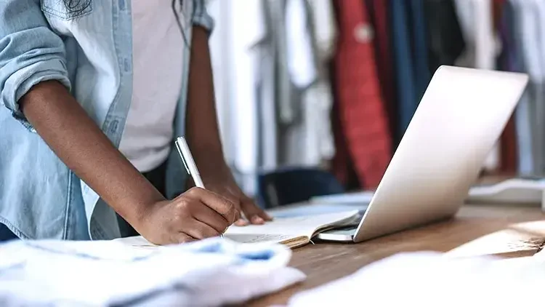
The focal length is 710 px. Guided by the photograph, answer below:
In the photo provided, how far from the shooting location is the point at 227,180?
1054mm

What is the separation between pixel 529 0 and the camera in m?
2.99

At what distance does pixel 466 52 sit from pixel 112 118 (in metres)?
2.35

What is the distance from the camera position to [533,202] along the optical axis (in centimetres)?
126

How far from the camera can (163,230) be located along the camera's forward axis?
2.32 ft

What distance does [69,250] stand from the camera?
1.86 ft

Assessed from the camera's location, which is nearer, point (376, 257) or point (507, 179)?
point (376, 257)

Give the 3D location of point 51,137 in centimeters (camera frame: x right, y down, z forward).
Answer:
(-24, -2, 77)

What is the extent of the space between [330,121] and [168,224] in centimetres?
193

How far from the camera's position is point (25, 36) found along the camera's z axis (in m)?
0.78

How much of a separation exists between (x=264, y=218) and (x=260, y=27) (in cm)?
155

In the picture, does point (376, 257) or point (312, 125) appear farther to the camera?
point (312, 125)

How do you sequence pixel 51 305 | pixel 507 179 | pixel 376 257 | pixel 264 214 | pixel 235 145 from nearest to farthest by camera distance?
1. pixel 51 305
2. pixel 376 257
3. pixel 264 214
4. pixel 507 179
5. pixel 235 145

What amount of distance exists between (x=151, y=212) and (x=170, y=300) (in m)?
0.29

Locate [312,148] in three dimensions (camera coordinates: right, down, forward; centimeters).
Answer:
(14, -2, 254)

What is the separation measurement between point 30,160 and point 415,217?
499 millimetres

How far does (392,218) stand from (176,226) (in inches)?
10.9

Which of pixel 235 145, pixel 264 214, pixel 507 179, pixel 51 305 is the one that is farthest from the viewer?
pixel 235 145

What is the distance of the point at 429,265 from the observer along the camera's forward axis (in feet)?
2.05

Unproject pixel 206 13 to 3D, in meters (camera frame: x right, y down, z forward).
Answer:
(-0.11, -0.23, 1.15)

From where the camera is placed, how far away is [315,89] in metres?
2.57

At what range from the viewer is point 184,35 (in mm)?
1069
